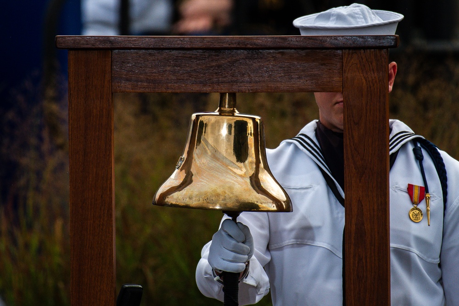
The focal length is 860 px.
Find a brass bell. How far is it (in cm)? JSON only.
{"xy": [224, 164], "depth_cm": 168.0}
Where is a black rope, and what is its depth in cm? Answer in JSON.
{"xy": [437, 164], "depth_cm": 203.4}
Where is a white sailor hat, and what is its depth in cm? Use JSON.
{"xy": [349, 21], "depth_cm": 199.7}
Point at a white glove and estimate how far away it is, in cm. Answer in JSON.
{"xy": [231, 247], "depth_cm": 169.0}
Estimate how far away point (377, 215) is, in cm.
162.9
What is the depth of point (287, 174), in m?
2.08
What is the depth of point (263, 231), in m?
2.03
